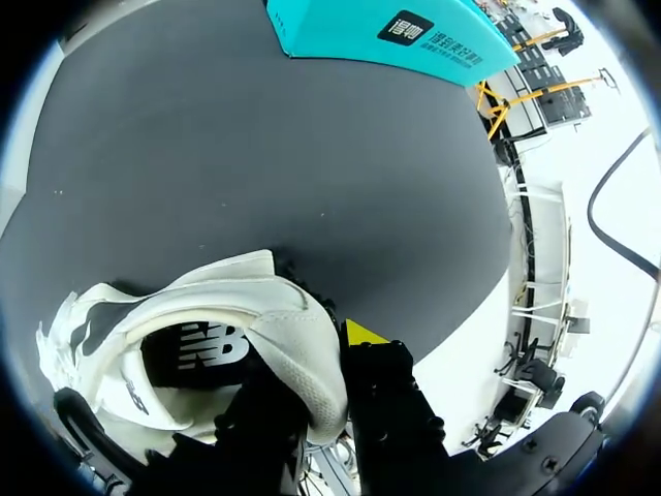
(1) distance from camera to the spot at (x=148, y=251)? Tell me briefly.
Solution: Approximately 0.136 meters.
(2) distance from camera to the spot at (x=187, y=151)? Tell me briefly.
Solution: Approximately 0.148 meters.
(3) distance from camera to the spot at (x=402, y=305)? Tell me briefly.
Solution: Approximately 0.232 meters.
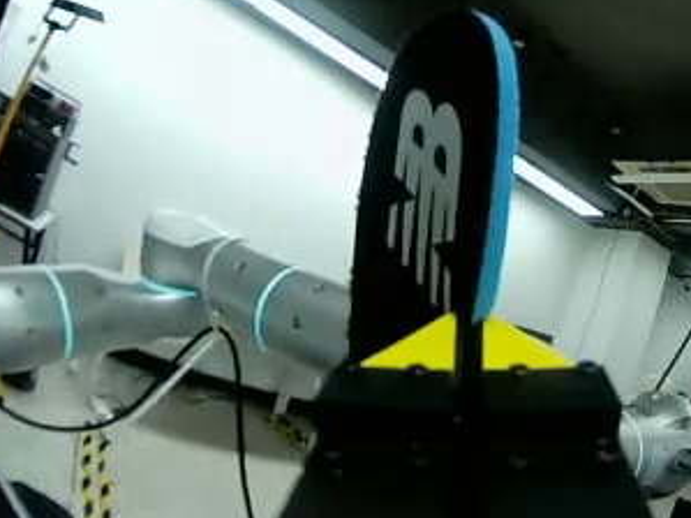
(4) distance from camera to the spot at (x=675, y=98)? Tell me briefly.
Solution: Approximately 3.062 meters.
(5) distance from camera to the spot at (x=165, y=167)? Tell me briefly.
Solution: Approximately 2.979 meters.
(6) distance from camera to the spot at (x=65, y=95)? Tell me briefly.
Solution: Approximately 2.484 meters.
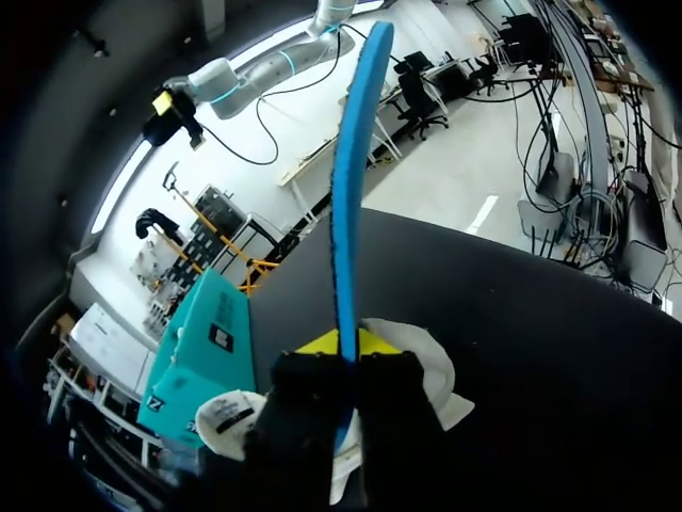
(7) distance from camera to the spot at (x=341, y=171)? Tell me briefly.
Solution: Approximately 0.071 meters.
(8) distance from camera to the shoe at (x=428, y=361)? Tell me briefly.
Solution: Approximately 0.119 meters.
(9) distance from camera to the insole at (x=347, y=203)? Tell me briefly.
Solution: Approximately 0.074 meters.
